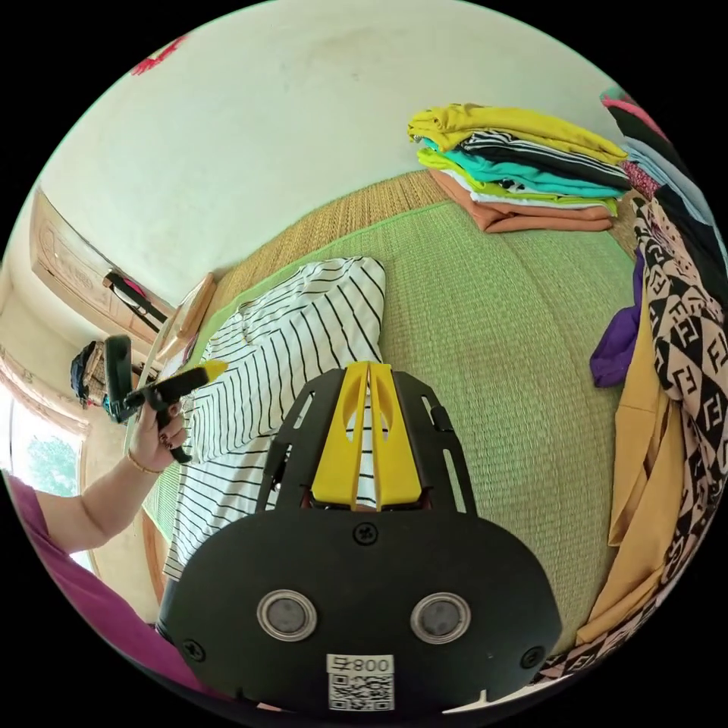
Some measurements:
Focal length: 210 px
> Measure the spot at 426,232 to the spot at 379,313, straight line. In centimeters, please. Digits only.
21.3
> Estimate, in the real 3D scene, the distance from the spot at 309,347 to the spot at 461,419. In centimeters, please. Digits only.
25.2
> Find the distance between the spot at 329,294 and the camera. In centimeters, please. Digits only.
37.3
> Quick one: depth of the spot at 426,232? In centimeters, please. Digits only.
35.0
